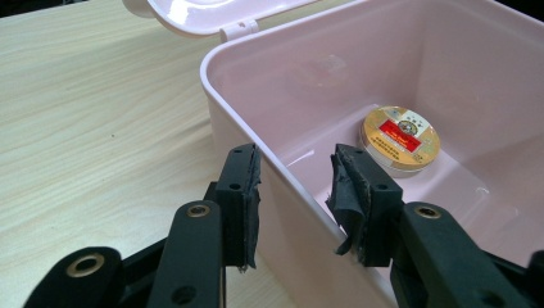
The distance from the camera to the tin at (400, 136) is 250 mm.
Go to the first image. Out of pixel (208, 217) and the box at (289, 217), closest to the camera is pixel (208, 217).
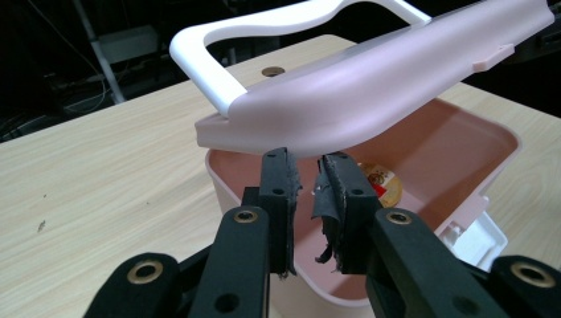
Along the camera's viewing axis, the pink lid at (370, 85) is 98 mm out.
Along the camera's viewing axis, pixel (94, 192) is 363 mm out.
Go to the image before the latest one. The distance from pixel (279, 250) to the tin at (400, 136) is 160 mm.
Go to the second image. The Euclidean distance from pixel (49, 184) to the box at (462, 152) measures 490 mm.
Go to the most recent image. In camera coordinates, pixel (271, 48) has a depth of 2313 mm.
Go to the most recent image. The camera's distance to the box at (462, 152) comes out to 273 mm.
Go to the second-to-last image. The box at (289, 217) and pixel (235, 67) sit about 103 mm from each other.
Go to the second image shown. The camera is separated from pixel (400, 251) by 58 mm.
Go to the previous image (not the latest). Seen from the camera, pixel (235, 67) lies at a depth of 170 mm.
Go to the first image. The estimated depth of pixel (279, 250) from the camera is 162 mm.
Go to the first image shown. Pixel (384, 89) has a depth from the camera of 286 mm.
